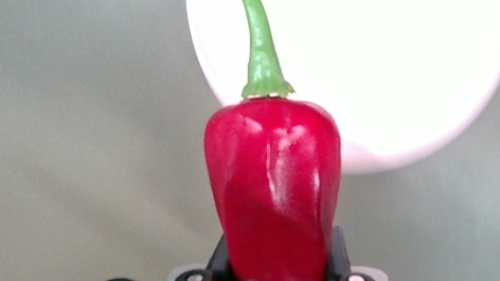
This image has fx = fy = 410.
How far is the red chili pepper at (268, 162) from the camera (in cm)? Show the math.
True span ≈ 3.9 cm
Edges: (207, 162), (340, 162)
Span in the image = 340 − 207 = 133 px
Distance = focal length × true span ÷ span in the image = 410 × 3.9 ÷ 133 = 12.0 cm
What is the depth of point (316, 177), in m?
0.114
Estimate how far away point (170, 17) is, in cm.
26.9
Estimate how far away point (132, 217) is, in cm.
27.9
